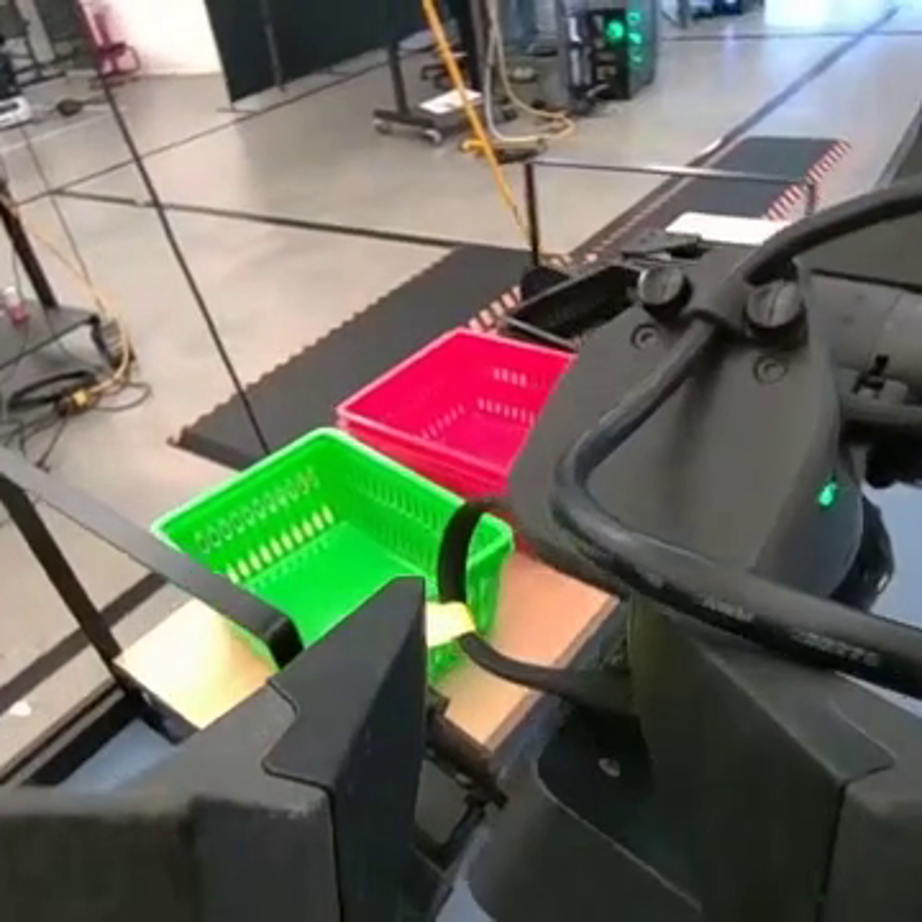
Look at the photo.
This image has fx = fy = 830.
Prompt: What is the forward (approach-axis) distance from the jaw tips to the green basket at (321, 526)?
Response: 33.3 cm.

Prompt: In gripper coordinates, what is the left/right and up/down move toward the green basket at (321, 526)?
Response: 9.1 cm left, 13.5 cm down.

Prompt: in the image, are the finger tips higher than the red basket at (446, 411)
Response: No.

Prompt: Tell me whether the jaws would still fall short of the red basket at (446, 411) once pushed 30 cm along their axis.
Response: Yes.

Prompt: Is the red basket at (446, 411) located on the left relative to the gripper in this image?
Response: Yes.

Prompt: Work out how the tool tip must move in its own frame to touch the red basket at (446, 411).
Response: 2.1 cm left, 8.7 cm down, 40.1 cm forward.

